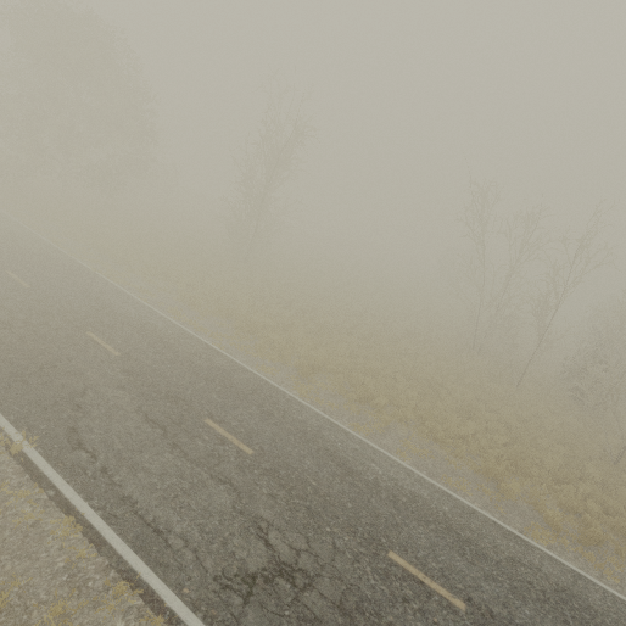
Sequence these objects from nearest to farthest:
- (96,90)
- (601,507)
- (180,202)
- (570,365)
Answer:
1. (601,507)
2. (570,365)
3. (96,90)
4. (180,202)

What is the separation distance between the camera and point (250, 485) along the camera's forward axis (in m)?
9.60

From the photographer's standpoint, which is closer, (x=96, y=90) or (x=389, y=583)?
(x=389, y=583)

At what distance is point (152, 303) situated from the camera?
18581 mm

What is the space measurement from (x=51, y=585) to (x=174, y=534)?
1.93 meters

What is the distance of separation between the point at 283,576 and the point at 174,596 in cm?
193

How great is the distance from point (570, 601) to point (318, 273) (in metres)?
29.3

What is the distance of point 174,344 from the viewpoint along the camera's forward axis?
15124 millimetres

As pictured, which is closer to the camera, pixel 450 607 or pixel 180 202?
pixel 450 607

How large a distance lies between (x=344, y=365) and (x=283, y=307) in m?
7.73

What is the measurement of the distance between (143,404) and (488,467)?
11167 mm

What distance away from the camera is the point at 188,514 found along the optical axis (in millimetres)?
8470

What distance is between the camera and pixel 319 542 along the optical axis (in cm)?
863

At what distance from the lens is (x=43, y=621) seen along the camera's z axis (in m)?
6.39

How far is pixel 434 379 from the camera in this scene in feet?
62.0

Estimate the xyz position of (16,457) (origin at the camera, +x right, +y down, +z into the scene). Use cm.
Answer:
(-621, 302, 885)

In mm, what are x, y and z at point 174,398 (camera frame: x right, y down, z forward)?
(-4006, 2499, 11893)

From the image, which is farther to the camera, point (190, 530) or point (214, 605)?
point (190, 530)

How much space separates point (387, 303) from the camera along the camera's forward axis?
32.6 metres

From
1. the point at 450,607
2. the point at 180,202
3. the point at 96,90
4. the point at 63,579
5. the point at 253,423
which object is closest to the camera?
the point at 63,579

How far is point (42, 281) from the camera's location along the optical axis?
16691mm

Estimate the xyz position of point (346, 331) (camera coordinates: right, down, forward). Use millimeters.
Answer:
(1980, 1059, 22265)

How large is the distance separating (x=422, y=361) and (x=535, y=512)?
9.89m
